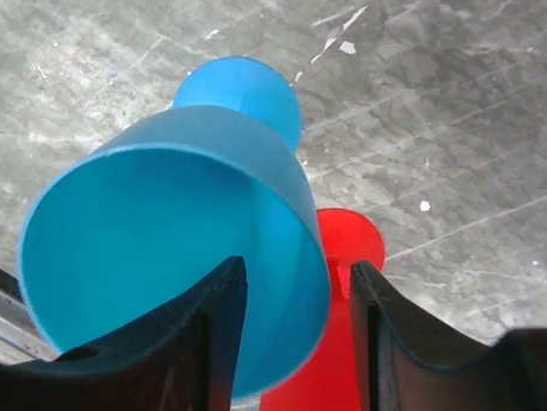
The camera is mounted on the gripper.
Is point column 509, row 105 further back in the scene than point column 190, row 292?
A) Yes
B) No
A
Point column 282, row 143 — depth?
A) 6.3 inches
B) 3.2 inches
A
Quick one: point column 57, row 238 or point column 436, row 139, which is farther out from the camera?
A) point column 436, row 139
B) point column 57, row 238
A
Does point column 355, row 114 appear closer to the camera than point column 197, row 197 in this picture?
A) Yes
B) No
B
